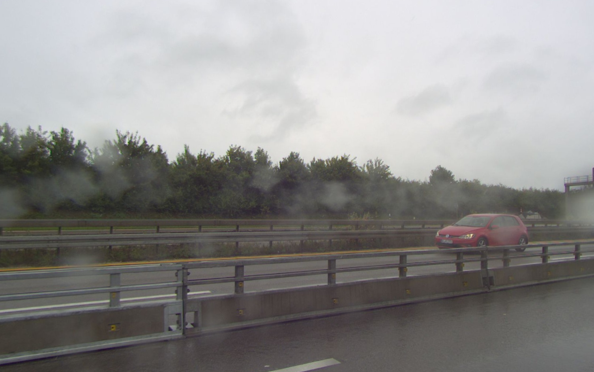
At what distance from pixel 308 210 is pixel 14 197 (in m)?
28.1

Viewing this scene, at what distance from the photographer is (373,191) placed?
51.1m

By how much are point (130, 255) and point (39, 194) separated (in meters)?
26.1

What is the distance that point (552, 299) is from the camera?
8651mm

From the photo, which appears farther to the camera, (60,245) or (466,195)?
(466,195)

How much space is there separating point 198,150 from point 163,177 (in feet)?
14.3

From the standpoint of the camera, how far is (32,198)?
31060 mm

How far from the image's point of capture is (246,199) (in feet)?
134

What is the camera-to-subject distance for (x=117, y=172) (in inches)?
1353

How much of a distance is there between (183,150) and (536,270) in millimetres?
35087

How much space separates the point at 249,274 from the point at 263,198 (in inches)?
1296

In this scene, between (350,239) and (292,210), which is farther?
(292,210)

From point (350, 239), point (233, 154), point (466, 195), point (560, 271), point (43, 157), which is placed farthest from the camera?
point (466, 195)

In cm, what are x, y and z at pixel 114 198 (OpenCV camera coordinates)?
(-1624, 108, 3408)

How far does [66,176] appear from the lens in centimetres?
3293

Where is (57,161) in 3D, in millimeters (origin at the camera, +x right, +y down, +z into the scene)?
(-20621, -1998, 33052)

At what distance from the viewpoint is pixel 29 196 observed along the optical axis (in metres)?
31.0

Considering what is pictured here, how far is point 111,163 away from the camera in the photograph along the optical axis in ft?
112

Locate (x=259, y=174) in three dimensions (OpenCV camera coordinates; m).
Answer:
(-3.98, -1.16, 41.35)

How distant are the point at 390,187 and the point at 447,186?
1175 centimetres

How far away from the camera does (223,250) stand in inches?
494

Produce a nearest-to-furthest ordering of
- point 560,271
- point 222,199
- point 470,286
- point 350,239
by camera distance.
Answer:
point 470,286 < point 560,271 < point 350,239 < point 222,199

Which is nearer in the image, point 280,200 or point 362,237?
point 362,237
